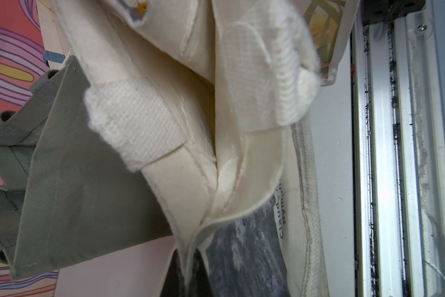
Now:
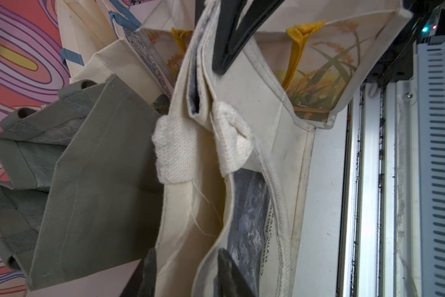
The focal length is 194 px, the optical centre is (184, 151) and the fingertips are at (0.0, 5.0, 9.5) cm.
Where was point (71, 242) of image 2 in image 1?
[55, 231]
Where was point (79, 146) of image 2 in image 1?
[52, 136]
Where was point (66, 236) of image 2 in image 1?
[48, 225]
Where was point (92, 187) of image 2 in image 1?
[75, 177]
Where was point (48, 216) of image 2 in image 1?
[28, 208]
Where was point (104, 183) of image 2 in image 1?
[87, 172]
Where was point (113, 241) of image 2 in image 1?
[108, 229]
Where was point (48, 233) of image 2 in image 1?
[29, 224]
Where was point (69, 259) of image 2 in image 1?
[57, 248]
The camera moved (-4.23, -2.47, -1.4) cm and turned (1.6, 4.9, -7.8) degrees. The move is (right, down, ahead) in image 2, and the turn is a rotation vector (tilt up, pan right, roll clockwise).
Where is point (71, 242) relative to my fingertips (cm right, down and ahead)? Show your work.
In image 1: (55, 231)
Lens distortion: small
Corrected for the turn = (55, 231) rotated by (-1.6, -4.9, 7.8) degrees = (17, 222)
Shift in x = 17 - 71 = -54 px
Pixels from centre = 17 - 184 = -167 px
Depth = (focal length * move right - pixels from centre * move ahead) / shift = (194 * (-4.23) - (-167) * (-1.4)) / (-54) = (-820.62 - 233.8) / (-54) = -1054.42 / (-54) = 19.5 cm
Right of the camera: about -11.4 cm
Down from the camera: about 8.7 cm
From the fingertips = (right, down, depth) - fingertips = (-11.4, 8.7, 19.5) - (0.0, 5.0, 9.5) = (-11.4, 3.7, 10.0) cm
Between the fingers? no
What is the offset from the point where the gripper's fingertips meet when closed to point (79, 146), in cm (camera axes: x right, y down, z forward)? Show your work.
In image 1: (52, 136)
Lens distortion: small
Corrected for the turn = (52, 136) rotated by (-1.6, -4.9, 7.8) degrees = (30, 121)
Shift in x = 30 - 79 = -49 px
Pixels from centre = 30 - 184 = -154 px
Depth = (focal length * move right - pixels from centre * move ahead) / shift = (194 * (-4.23) - (-154) * (-1.4)) / (-49) = (-820.62 - 215.6) / (-49) = -1036.22 / (-49) = 21.1 cm
Right of the camera = (x - centre x) * depth / focal length = (79 - 184) * 21.1 / 194 = -11.4 cm
Down from the camera = (y - centre y) * depth / focal length = (146 - 151) * 21.1 / 194 = -0.5 cm
From the fingertips = (right, down, depth) - fingertips = (-11.4, -0.5, 21.1) - (0.0, 5.0, 9.5) = (-11.4, -5.5, 11.6) cm
Between the fingers? no
